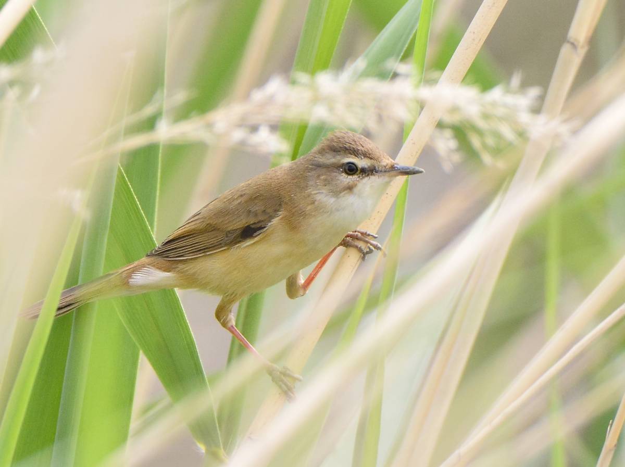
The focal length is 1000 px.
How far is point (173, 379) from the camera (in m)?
0.344
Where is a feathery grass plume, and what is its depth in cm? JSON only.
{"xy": [360, 111], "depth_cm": 29.2}
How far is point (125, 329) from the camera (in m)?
0.344
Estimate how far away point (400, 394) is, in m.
0.377
